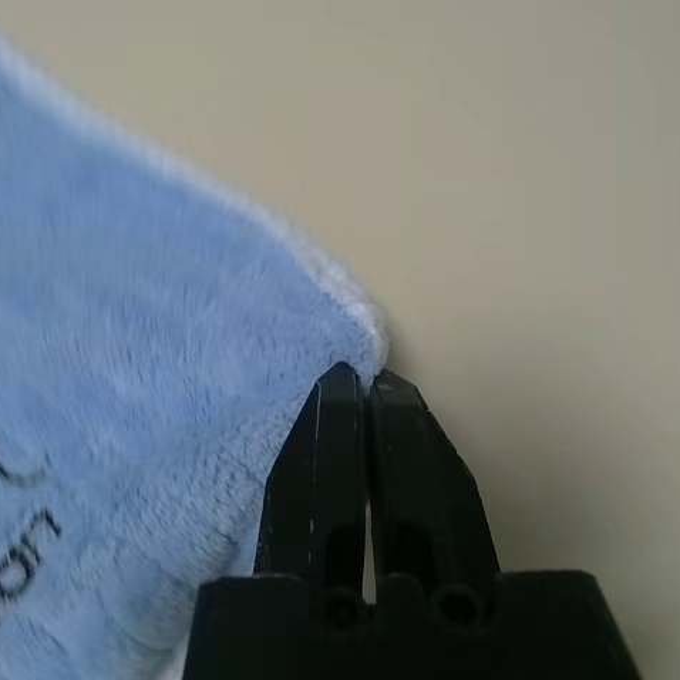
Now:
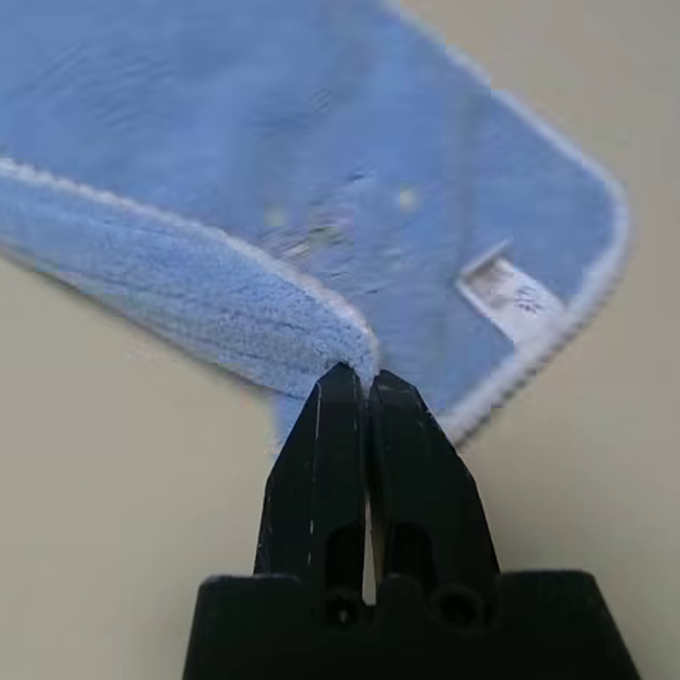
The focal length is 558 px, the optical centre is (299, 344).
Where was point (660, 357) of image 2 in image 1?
out of view
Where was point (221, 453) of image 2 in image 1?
hidden
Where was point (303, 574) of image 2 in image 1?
on the gripper
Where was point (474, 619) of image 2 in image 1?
on the gripper
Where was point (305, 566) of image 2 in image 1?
on the gripper
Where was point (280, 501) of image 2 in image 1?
on the gripper
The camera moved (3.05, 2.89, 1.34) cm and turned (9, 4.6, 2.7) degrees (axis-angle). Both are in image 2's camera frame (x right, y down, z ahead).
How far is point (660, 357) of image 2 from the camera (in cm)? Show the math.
In image 1: out of view, so can't triangulate
Depth by eye ≈ 18.7 cm
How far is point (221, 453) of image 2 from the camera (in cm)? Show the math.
In image 1: hidden, so can't triangulate
Depth by eye ≈ 15.3 cm
